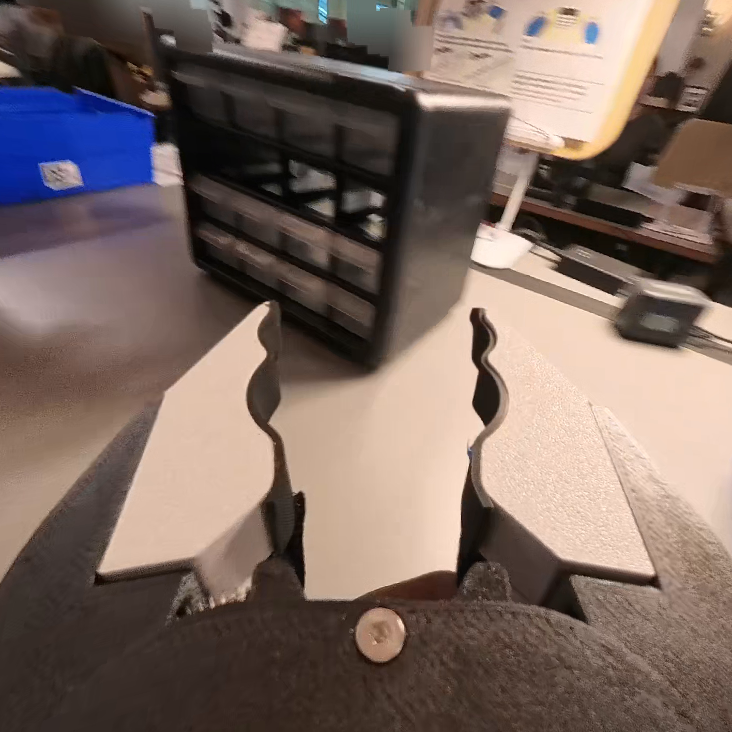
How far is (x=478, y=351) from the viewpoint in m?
0.124

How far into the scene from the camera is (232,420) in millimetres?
88

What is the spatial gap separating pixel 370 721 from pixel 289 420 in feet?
0.906

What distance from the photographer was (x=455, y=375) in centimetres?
37.9

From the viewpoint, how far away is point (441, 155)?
0.918 feet

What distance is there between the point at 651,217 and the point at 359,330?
1790 millimetres

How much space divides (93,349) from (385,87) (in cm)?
30.3

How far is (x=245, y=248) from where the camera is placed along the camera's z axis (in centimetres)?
41.1

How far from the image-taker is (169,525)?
6.8cm

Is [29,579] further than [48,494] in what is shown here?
No

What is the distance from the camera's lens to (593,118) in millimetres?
528

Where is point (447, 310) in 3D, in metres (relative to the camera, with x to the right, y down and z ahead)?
(0.086, -0.059, 0.433)

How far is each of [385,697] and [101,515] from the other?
0.052 metres

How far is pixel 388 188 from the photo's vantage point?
0.906 feet

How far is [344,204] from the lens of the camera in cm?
33.4

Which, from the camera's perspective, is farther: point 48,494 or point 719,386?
point 719,386

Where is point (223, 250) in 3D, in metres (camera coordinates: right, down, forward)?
(-0.151, -0.124, 0.443)

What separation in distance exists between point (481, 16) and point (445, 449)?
2.049 feet

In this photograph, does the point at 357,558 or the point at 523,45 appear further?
the point at 523,45

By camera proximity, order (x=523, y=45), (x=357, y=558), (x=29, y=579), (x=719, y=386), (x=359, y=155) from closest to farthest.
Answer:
(x=29, y=579) < (x=357, y=558) < (x=359, y=155) < (x=719, y=386) < (x=523, y=45)

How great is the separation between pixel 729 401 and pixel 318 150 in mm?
448

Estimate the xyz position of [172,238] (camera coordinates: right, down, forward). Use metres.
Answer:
(-0.248, -0.166, 0.537)

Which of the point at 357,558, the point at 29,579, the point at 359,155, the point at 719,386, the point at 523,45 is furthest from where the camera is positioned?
the point at 523,45
